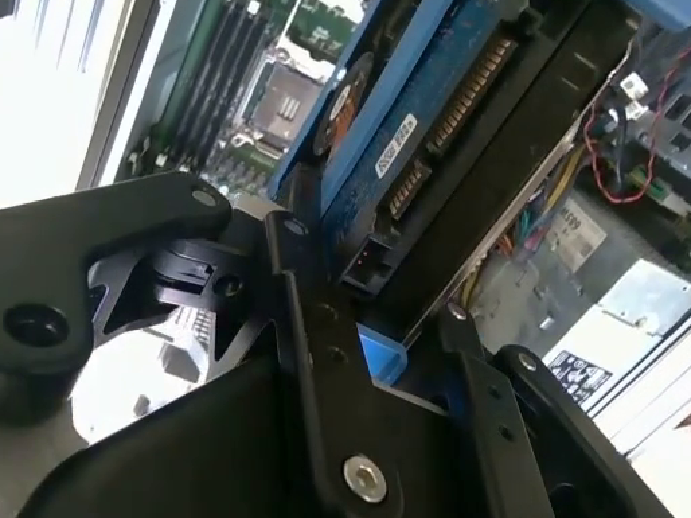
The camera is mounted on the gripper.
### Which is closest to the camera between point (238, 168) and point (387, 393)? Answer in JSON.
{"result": "point (387, 393)"}

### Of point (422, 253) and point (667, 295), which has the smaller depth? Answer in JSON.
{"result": "point (422, 253)"}

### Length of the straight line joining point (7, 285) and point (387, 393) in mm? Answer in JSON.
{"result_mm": 60}

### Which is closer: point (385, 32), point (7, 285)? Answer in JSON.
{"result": "point (7, 285)"}

